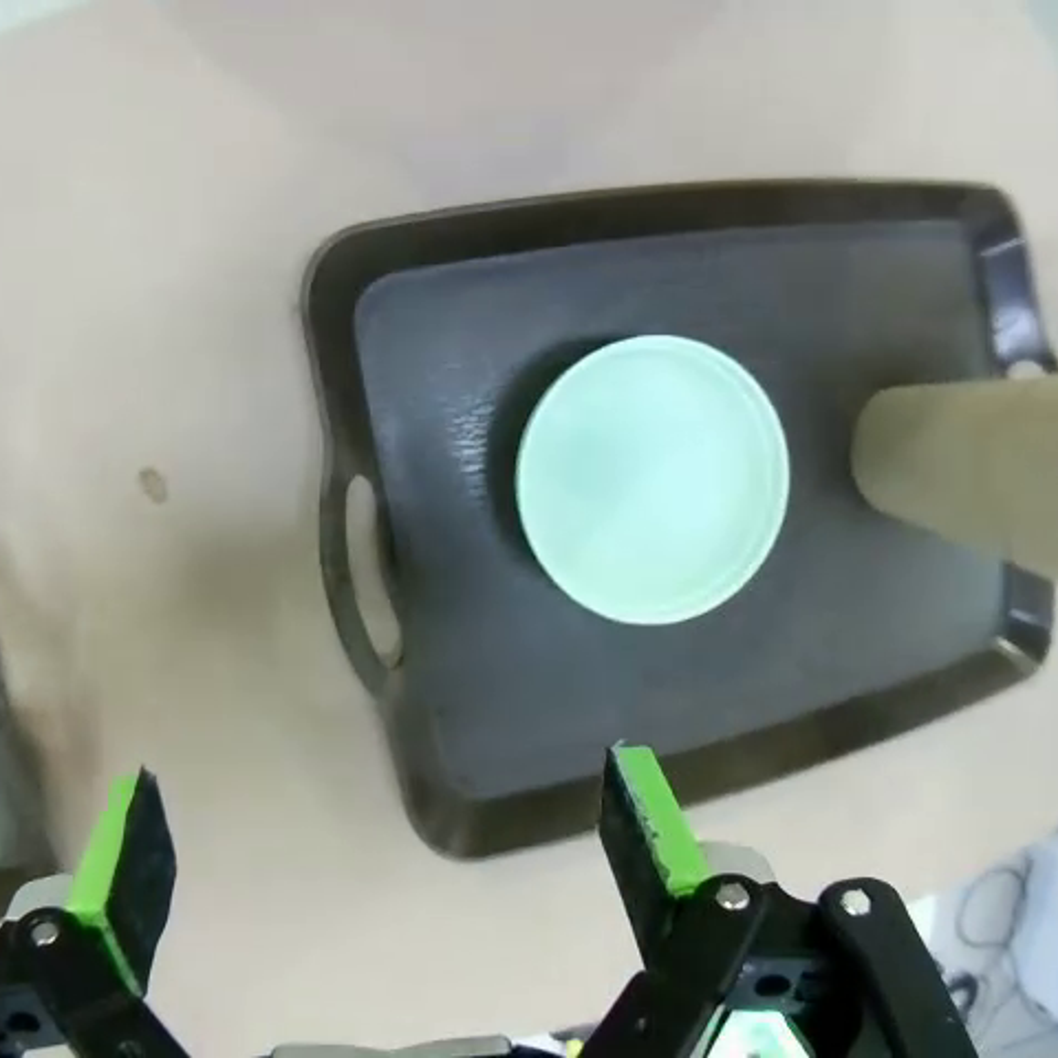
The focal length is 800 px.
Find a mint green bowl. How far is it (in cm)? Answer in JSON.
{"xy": [653, 477], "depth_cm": 30.9}
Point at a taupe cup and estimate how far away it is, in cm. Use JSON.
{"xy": [1001, 472], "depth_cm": 24.8}
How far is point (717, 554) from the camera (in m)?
0.315
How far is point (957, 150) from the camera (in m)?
0.353
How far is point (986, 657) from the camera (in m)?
0.397
